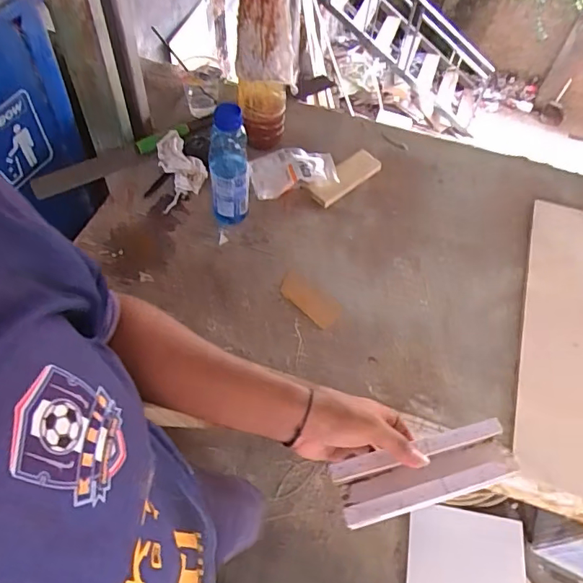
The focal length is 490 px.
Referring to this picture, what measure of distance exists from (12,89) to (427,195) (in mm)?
957

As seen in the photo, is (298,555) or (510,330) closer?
(510,330)

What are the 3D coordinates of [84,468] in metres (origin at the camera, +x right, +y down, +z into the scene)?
(-0.103, 0.088, 0.241)

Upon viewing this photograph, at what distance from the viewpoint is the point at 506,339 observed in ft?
2.481

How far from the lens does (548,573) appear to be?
1.296 meters

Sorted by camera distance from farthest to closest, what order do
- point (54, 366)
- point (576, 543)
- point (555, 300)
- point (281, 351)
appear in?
point (576, 543)
point (555, 300)
point (281, 351)
point (54, 366)

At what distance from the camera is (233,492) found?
2.478ft

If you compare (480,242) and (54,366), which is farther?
(480,242)

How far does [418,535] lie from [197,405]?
3.491ft

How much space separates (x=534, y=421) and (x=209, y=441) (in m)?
0.991

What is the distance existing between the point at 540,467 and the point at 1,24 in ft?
4.136

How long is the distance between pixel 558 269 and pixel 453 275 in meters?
0.184

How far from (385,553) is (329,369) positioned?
0.828 metres

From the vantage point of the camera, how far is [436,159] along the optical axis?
915 millimetres

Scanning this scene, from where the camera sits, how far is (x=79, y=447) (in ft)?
0.789

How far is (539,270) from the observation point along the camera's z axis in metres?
0.830

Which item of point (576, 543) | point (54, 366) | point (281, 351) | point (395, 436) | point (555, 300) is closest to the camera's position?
point (54, 366)

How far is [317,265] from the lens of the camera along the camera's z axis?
0.820 metres

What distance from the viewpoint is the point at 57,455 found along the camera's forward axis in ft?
0.746

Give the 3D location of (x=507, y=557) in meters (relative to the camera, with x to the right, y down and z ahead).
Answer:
(0.568, 0.699, 1.275)

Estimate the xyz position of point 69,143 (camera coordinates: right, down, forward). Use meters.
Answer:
(-0.582, -0.387, 1.272)

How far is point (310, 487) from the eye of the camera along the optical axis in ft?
4.495

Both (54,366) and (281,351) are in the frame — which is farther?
(281,351)
